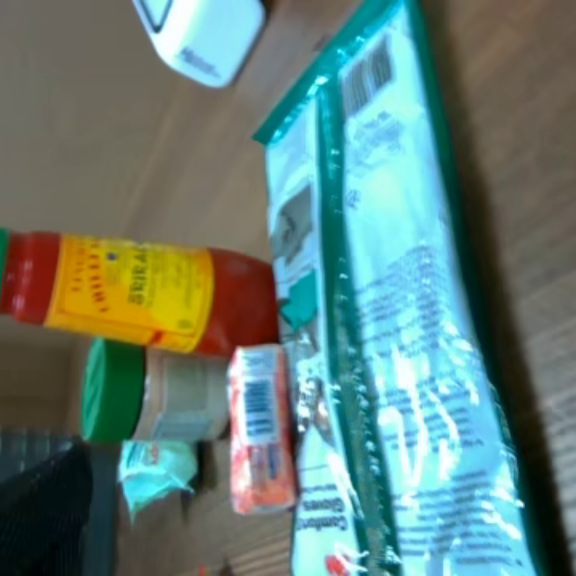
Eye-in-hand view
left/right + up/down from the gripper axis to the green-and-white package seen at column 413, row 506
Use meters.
right 0.024 / down 0.069
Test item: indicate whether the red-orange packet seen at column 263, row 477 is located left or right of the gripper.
left
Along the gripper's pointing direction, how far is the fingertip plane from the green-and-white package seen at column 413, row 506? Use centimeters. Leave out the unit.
5.6
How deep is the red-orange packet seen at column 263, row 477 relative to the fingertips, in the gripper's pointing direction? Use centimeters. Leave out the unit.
9.8
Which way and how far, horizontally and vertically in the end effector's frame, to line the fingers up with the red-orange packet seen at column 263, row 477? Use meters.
left 0.035 / down 0.097
